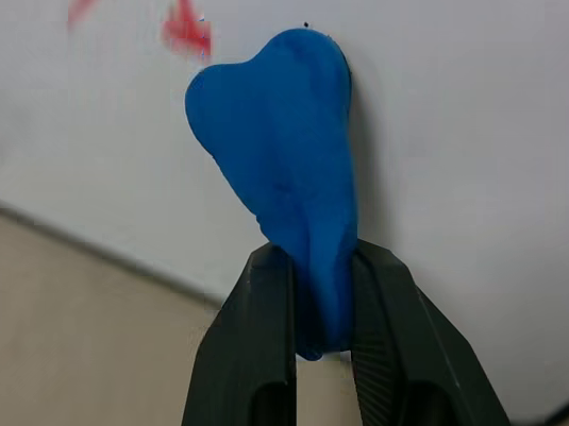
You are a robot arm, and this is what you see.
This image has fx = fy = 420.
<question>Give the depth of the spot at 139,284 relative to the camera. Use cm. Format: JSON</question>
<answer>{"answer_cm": 15}</answer>
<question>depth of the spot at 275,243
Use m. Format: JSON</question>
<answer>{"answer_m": 0.09}</answer>
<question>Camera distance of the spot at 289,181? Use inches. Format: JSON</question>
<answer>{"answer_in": 3}</answer>
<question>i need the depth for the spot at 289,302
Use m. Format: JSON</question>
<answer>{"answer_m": 0.07}</answer>
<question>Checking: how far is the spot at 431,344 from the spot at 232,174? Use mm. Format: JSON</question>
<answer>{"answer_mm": 54}</answer>
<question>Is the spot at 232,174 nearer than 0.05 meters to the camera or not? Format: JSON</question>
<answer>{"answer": false}</answer>
